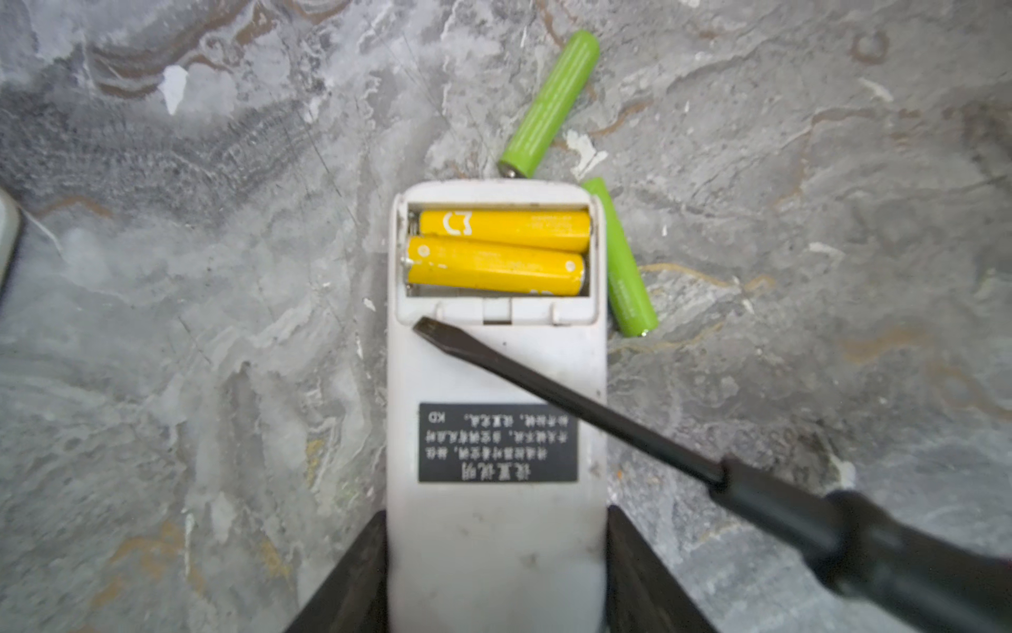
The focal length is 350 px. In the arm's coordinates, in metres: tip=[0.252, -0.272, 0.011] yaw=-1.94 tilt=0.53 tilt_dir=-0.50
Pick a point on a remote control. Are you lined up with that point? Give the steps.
Remote control: pixel (475, 382)
Where the gripper would land: (492, 532)
Error right in the image ≈ -0.005 m
Error up in the image ≈ 0.038 m
Image right, in the arm's axes = (cos(yaw), sin(yaw)) = (cos(-1.94), sin(-1.94)) = (-0.361, -0.933)
Image up, in the arm's axes = (-sin(yaw), cos(yaw)) = (0.933, -0.361)
Move = error right × image right + error up × image up = -0.005 × (-0.361, -0.933) + 0.038 × (0.933, -0.361) = (0.037, -0.009) m
Target = tip + move = (0.252, -0.272) + (0.037, -0.009) = (0.289, -0.281) m
Length of the move = √(0.037² + (-0.009)²) = 0.038 m
Lined up (within 0.02 m)? 0.038 ≥ 0.02, so no
